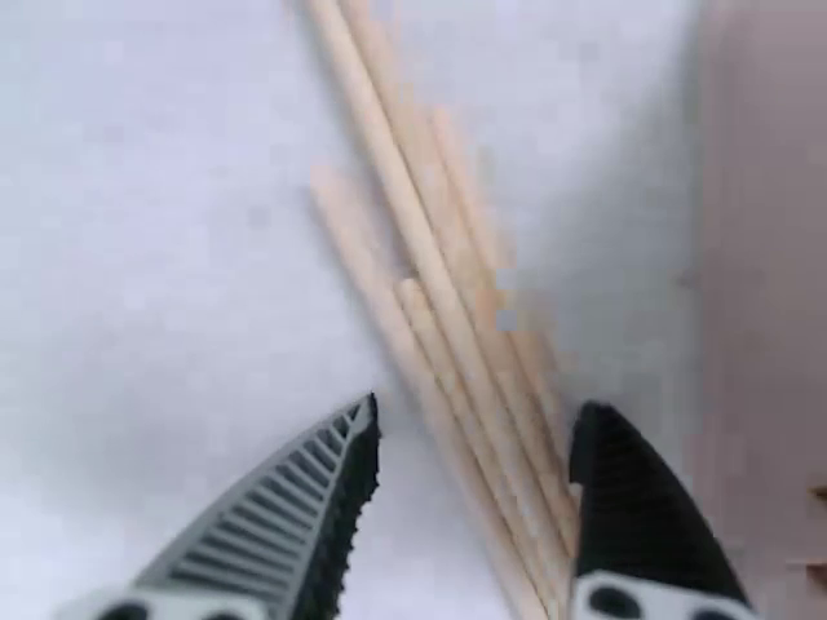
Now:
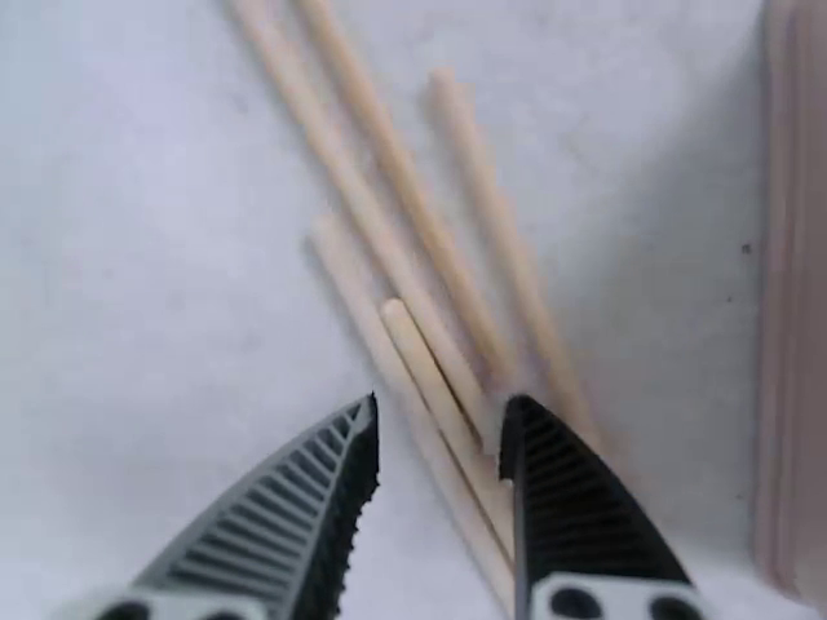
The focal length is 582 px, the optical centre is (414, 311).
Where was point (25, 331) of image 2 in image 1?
out of view
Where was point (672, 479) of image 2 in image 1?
hidden
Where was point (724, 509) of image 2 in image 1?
hidden
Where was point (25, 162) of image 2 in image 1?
out of view
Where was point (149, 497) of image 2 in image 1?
[98, 524]
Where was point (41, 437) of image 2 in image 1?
out of view
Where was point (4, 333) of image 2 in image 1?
out of view
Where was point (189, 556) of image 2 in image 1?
on the gripper
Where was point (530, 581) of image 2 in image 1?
on the gripper
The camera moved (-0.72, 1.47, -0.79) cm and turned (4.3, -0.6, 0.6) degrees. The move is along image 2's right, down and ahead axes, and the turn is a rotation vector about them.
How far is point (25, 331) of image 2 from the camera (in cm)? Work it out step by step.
In image 1: out of view, so can't triangulate
Estimated depth ≈ 12.6 cm
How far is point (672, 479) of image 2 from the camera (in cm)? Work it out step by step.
In image 1: hidden, so can't triangulate
Estimated depth ≈ 12.9 cm
